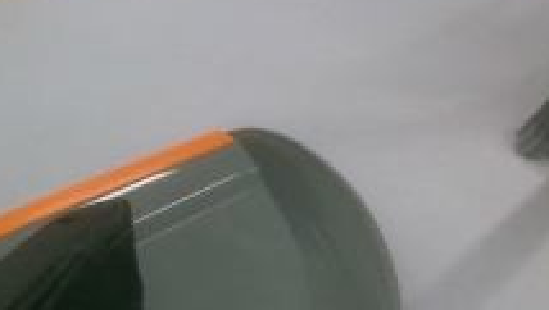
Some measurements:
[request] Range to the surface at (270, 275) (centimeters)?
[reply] 19.1cm
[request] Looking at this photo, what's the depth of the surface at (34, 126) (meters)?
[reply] 0.253m
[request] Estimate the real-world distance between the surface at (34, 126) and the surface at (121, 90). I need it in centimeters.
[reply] 4.3cm
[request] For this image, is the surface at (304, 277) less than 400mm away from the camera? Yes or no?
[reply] yes
